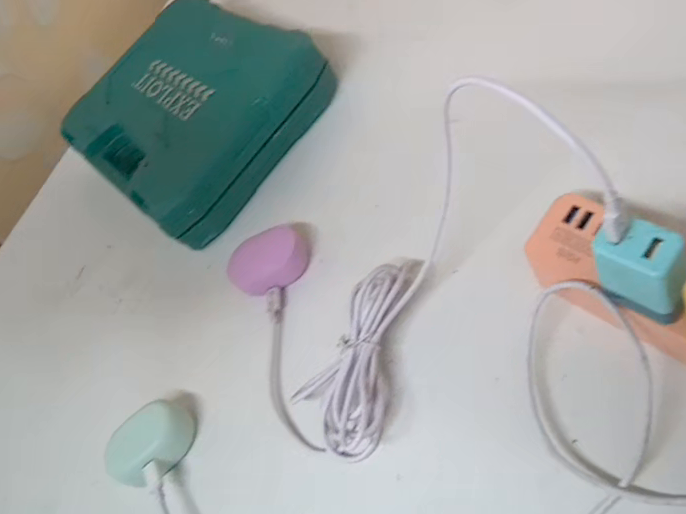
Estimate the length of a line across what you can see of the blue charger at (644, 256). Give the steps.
Physical size: about 4.1 cm
Edges: (625, 306), (657, 225)
Size in pixels = sqrt((657 - 625)^2 + (306 - 225)^2) = 87 px
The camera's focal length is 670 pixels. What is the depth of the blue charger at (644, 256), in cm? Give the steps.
Distance from the camera = focal length * physical size / size in pixels = 670 * 4.1 / 87 = 31.6 cm
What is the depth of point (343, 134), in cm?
57.2
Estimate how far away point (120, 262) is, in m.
0.610
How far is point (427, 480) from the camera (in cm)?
38.1
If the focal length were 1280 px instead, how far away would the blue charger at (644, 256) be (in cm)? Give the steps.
Distance from the camera = focal length * physical size / size in pixels = 1280 * 4.1 / 87 = 60.3 cm
